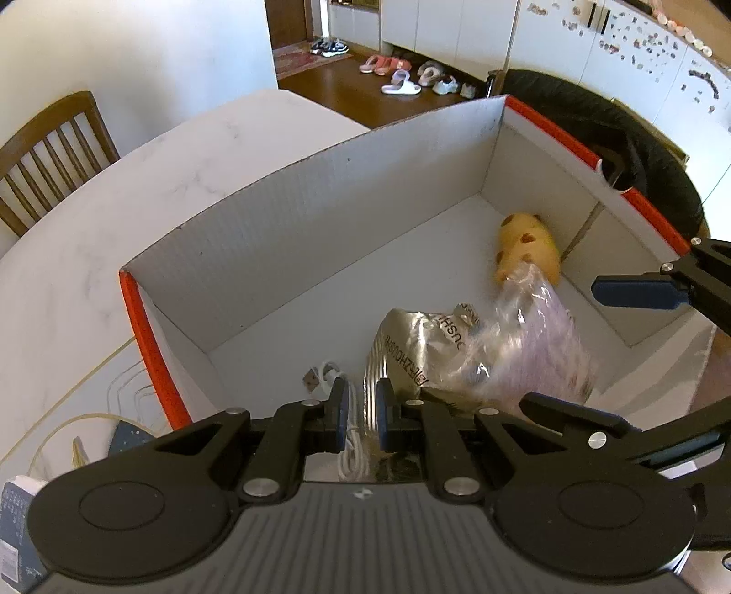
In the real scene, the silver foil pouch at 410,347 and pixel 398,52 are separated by 251.5 cm, point to point.
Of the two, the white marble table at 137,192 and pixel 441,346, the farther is the white marble table at 137,192.
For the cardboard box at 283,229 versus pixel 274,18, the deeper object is pixel 274,18.
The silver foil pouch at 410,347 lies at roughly 17.6 cm from the camera.
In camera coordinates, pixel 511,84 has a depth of 44.0 cm.
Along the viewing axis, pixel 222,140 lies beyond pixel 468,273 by 9.6 cm.
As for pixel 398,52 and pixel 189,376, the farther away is pixel 398,52.
